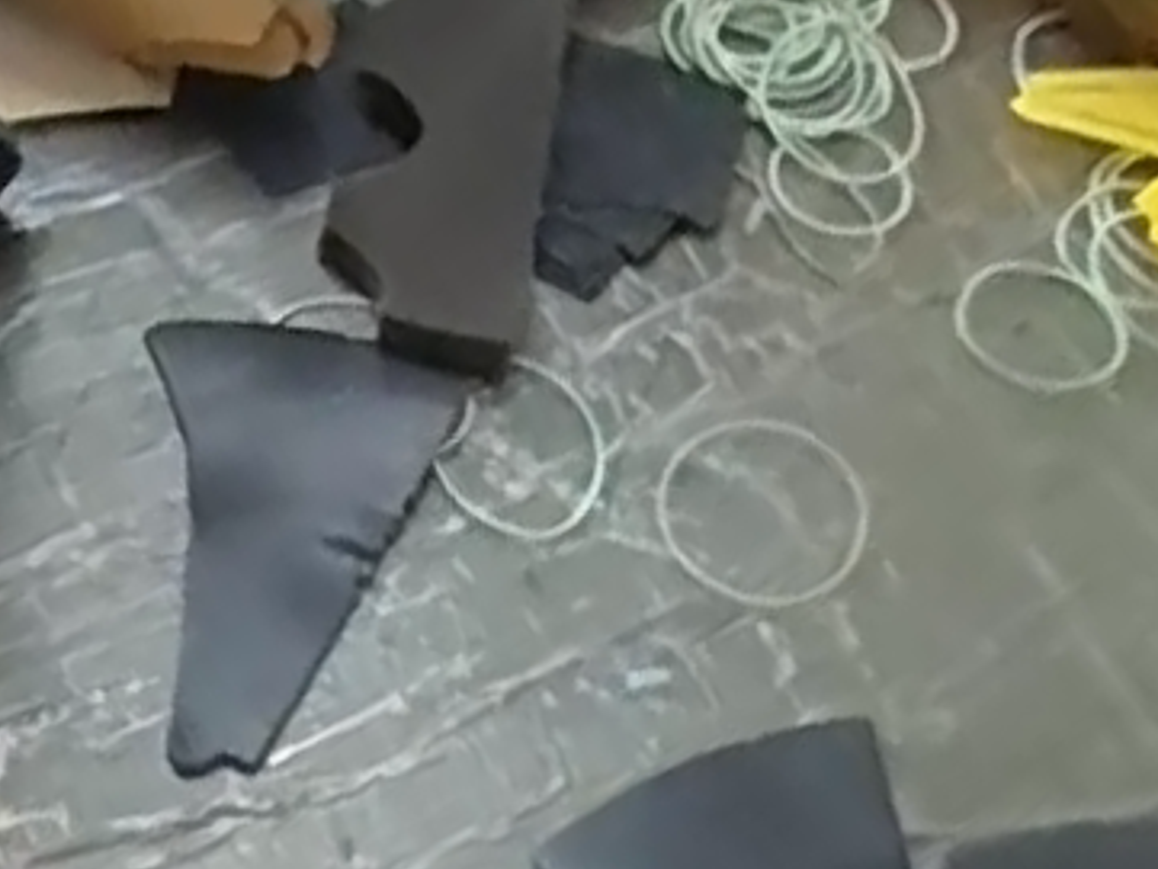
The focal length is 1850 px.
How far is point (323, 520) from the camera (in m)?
0.466
